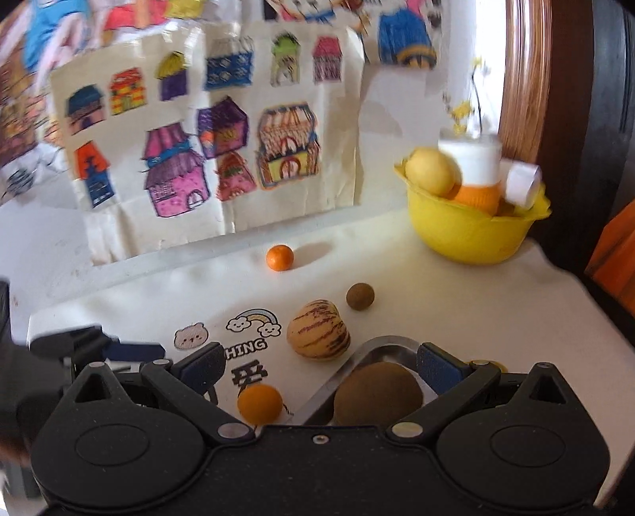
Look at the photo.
**If the arm reached for the image centre instead of the big mottled yellow-green fruit at (x=431, y=169), which way would it be off from the big mottled yellow-green fruit at (x=431, y=169), left or right?
(A) left
(B) right**
(A) left

**Which horizontal direction in the camera image points from the striped tan melon toward the big mottled yellow-green fruit at (x=431, y=169): left or right?
(A) left
(B) right**
(B) right

